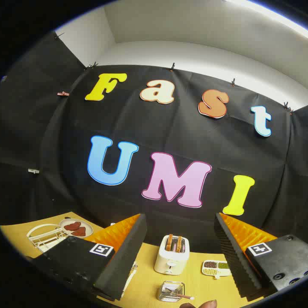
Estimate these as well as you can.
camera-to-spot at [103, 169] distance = 32.7 inches.
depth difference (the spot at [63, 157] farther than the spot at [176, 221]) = 5.9 inches.
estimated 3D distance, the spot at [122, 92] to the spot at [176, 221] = 41.2 inches.
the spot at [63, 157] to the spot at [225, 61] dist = 67.0 inches.
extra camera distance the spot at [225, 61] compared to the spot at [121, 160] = 4.9 inches.
